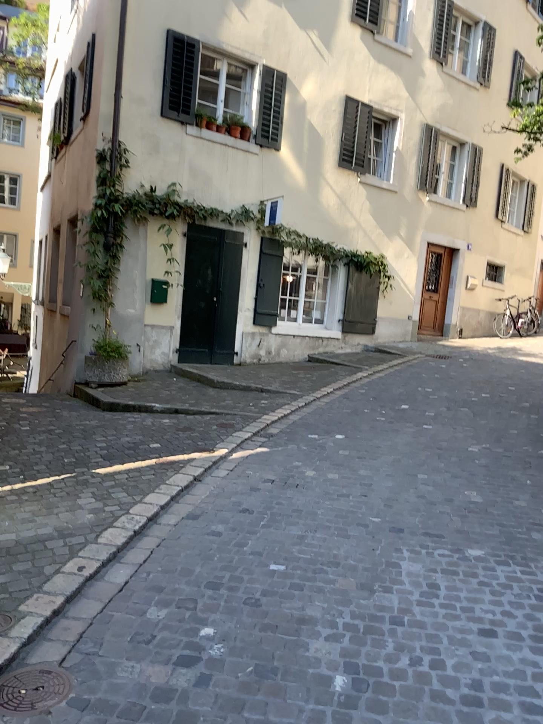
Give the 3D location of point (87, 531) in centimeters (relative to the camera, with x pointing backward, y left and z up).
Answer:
(-353, 109, -101)

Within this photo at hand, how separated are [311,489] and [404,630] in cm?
189

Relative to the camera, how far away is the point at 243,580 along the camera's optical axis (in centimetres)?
311

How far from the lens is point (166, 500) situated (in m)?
4.14

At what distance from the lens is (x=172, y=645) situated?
8.25ft

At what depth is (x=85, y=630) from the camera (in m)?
2.58

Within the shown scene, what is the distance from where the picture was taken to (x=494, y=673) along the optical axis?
2.42 metres

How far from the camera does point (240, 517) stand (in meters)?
3.94

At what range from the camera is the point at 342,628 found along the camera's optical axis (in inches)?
106

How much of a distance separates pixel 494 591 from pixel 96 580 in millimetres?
2053

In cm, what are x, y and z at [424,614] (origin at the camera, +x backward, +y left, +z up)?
(-285, -72, -121)

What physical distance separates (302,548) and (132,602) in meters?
1.08

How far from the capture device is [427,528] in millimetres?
3889

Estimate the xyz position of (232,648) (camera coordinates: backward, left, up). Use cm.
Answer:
(-251, 17, -121)

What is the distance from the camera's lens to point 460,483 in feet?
15.9
